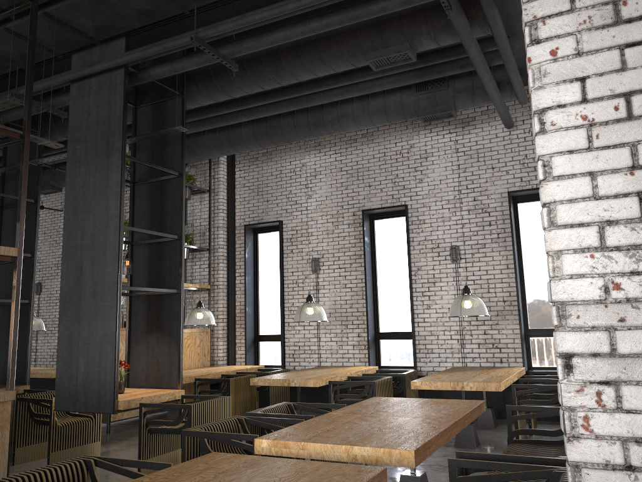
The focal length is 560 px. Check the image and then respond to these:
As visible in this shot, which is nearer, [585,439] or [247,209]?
[585,439]

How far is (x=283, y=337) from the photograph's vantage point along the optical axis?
989 cm

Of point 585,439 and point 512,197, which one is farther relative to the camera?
point 512,197

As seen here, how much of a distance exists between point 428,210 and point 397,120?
1761 millimetres

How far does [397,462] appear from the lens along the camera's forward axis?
2.96m

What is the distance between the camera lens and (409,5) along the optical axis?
492 cm

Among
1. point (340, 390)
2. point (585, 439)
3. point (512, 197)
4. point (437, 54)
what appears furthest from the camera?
point (340, 390)

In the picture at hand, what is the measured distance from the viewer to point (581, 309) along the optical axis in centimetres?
148

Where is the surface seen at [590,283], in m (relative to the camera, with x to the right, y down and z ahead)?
(0.72, 0.14, 1.48)

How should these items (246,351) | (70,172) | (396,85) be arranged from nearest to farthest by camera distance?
(70,172), (396,85), (246,351)

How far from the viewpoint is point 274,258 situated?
10604 millimetres

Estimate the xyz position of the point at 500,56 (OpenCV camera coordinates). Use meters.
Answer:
(2.15, -2.07, 6.66)

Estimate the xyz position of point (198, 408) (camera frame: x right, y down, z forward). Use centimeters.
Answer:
(-117, 170, 528)

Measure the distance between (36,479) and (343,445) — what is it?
1.59m

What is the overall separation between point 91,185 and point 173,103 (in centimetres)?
160

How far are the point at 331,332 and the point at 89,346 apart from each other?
4679mm

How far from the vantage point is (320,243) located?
9.86m

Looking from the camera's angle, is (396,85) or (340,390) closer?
(396,85)

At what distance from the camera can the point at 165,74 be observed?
613cm

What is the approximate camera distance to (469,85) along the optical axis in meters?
7.32

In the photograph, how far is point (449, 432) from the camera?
141 inches

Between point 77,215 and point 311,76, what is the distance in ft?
10.0

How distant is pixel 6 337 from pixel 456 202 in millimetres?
6907
